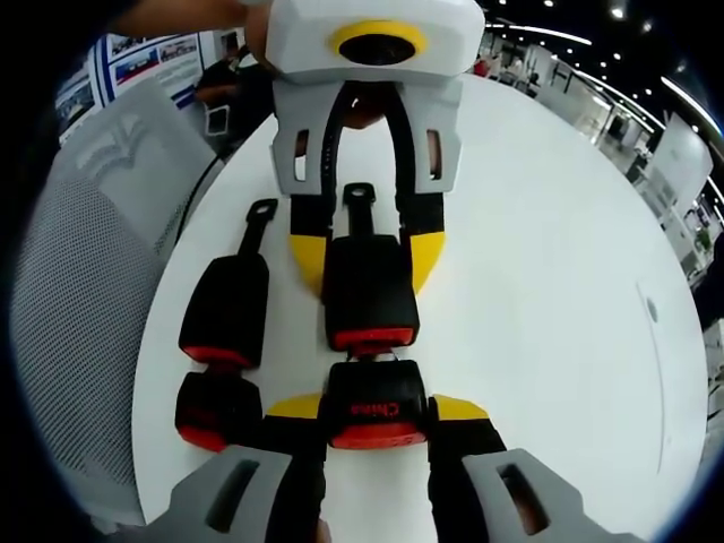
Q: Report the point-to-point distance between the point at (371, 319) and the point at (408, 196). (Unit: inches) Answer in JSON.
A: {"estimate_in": 2.8}
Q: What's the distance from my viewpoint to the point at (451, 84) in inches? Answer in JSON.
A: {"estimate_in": 3.5}
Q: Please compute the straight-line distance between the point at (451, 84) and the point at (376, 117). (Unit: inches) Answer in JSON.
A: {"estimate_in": 2.2}
